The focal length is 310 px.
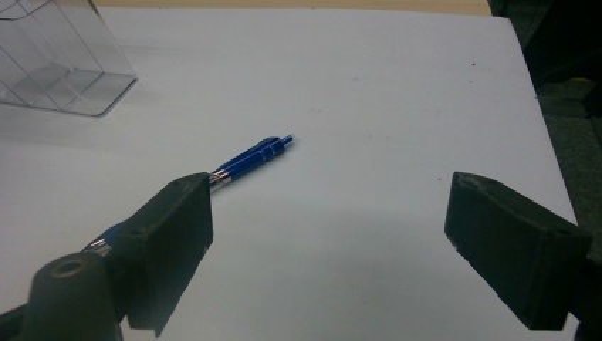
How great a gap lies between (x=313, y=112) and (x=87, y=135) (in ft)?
0.61

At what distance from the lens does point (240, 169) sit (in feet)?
0.67

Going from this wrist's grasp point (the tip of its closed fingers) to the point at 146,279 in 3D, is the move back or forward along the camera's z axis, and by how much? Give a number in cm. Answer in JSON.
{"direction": "back", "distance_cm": 4.8}

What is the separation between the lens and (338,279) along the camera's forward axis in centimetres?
16.4

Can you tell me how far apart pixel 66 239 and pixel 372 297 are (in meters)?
0.19

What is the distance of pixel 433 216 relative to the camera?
0.18 m

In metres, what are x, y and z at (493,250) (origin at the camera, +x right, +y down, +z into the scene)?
(0.049, 0.020, 0.078)

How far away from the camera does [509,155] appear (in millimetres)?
203

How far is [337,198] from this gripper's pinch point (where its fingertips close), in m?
0.08

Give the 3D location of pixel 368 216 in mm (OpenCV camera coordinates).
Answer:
(41, 27, 185)

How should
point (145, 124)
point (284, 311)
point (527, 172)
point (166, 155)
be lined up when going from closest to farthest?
point (284, 311) < point (527, 172) < point (166, 155) < point (145, 124)

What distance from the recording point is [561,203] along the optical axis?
0.18 meters

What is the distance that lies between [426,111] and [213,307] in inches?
7.76

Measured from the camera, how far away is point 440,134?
8.60 inches

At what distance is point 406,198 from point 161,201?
151 millimetres

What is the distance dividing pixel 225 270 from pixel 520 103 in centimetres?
24.2

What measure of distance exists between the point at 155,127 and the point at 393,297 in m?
0.21

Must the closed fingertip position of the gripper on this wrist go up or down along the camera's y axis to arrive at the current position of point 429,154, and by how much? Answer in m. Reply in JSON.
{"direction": "up", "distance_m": 0.020}

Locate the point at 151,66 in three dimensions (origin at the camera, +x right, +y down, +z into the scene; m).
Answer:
(-0.148, -0.105, 0.306)

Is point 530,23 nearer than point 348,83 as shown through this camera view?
No

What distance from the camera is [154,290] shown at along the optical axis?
0.215 feet

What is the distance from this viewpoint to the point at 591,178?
2.784 feet

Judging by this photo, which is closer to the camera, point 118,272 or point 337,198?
point 118,272

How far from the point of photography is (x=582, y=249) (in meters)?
0.06

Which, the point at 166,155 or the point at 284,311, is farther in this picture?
the point at 166,155

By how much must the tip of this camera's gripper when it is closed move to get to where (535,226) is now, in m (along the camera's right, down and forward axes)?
(0.041, 0.004, -0.048)

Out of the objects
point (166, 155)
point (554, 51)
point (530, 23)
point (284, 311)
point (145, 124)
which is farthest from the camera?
point (530, 23)
